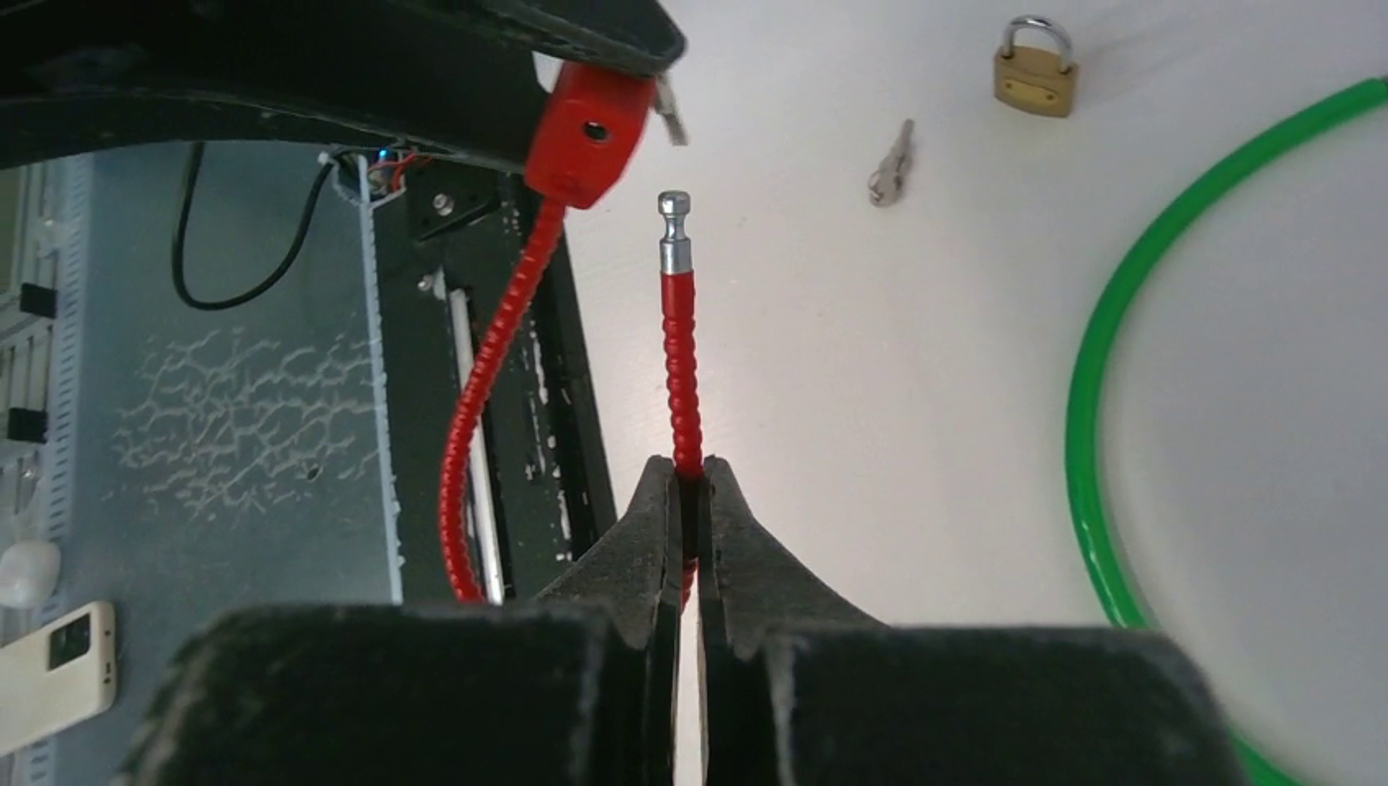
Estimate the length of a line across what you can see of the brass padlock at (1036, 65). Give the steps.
Real size: about 3.6 cm
Opposite edges: (995, 59), (1077, 71)
Size in the image = sqrt((1077 - 995)^2 + (71 - 59)^2) = 83 px
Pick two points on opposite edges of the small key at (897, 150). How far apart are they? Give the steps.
Real size: about 4.8 cm
Opposite edges: (878, 205), (908, 120)
Size in the image = sqrt((908 - 878)^2 + (205 - 120)^2) = 90 px
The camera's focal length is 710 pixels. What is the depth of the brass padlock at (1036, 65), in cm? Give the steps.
Depth = focal length * real size / size in the image = 710 * 3.6 / 83 = 30.8 cm
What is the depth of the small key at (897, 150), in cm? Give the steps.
Depth = focal length * real size / size in the image = 710 * 4.8 / 90 = 37.9 cm
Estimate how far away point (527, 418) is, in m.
0.416
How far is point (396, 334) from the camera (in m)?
0.468
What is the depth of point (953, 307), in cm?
33.6
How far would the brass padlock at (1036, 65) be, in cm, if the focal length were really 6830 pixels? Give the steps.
Depth = focal length * real size / size in the image = 6830 * 3.6 / 83 = 296.2 cm
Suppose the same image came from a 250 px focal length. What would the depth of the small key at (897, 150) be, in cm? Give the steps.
Depth = focal length * real size / size in the image = 250 * 4.8 / 90 = 13.3 cm
